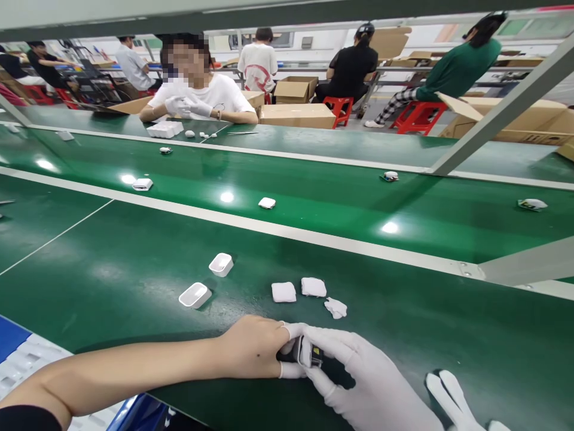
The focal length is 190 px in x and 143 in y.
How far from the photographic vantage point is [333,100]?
96.35 inches

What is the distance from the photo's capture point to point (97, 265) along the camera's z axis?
32.1cm

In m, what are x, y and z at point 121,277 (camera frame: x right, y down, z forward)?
(-0.319, 0.159, 0.311)

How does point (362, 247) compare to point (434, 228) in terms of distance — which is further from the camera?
point (434, 228)

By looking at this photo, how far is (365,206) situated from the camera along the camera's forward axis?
0.550 m

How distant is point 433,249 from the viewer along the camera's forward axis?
1.552ft

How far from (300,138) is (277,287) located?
789mm

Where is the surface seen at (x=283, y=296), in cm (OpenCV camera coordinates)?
(-0.8, 17.8, 31.7)

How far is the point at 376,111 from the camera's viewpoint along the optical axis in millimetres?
4036

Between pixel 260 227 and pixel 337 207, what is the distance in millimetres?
220

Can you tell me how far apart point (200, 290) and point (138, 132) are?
1.095m

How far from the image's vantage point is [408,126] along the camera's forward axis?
2581 millimetres

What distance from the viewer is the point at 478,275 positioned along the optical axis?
431 millimetres

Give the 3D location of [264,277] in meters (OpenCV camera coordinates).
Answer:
(-0.044, 0.152, 0.349)

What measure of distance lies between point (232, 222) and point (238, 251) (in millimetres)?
104

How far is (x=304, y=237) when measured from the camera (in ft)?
1.431

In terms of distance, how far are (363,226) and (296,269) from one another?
22.5 centimetres

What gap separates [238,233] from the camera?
0.422 metres

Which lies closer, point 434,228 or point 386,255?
point 386,255

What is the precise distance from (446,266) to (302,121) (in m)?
1.306

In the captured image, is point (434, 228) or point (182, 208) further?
point (434, 228)

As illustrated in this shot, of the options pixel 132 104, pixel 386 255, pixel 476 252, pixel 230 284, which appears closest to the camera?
pixel 230 284

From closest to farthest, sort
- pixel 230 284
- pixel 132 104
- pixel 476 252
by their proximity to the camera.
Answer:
pixel 230 284 → pixel 476 252 → pixel 132 104
